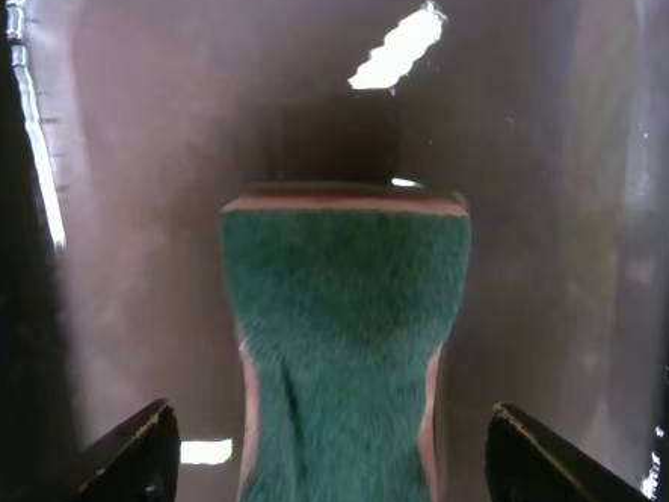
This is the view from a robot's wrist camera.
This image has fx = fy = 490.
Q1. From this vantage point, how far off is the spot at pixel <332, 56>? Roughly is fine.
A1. 0.12 m

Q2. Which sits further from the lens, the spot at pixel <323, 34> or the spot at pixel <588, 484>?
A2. the spot at pixel <323, 34>

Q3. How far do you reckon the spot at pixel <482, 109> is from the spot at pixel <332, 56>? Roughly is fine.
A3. 0.04 m

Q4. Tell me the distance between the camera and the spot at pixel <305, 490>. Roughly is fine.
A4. 0.11 m

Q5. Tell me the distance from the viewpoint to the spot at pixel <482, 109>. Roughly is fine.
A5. 0.12 m

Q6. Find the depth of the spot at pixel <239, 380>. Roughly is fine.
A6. 0.14 m

